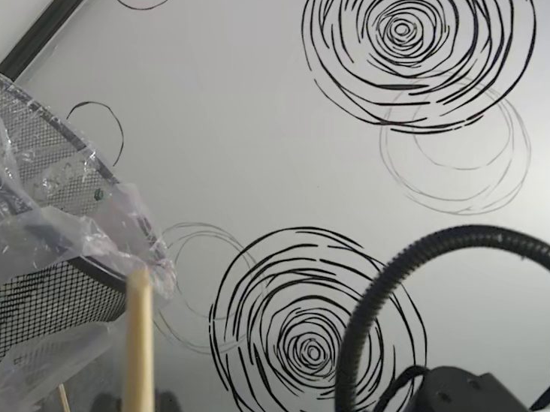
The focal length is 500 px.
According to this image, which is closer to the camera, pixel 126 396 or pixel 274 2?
pixel 126 396

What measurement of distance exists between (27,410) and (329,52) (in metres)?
0.677

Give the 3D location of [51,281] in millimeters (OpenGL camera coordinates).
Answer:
(-128, -43, -278)

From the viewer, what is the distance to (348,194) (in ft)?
2.792

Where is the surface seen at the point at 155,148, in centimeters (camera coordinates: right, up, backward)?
(-20.1, 8.9, -83.3)

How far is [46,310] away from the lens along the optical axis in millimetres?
287

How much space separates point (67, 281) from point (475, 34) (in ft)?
2.469

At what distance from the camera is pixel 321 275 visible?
33.70 inches

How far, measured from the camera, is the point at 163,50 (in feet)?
2.699

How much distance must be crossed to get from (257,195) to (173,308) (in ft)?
0.730

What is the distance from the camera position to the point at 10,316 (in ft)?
0.913

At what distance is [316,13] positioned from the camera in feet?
2.724

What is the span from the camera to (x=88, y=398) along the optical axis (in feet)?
2.268

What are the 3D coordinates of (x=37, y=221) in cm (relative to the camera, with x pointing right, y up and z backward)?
(-12.1, -0.9, -24.2)

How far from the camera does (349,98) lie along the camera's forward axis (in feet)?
2.761

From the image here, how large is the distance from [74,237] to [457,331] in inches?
28.63

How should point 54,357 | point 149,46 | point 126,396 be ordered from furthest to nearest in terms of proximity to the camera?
point 149,46 > point 54,357 > point 126,396

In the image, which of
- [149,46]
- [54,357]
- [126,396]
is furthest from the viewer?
[149,46]

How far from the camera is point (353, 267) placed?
85.8 centimetres

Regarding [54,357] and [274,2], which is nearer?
[54,357]

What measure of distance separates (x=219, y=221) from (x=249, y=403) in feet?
0.871

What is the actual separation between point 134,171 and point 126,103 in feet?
0.362
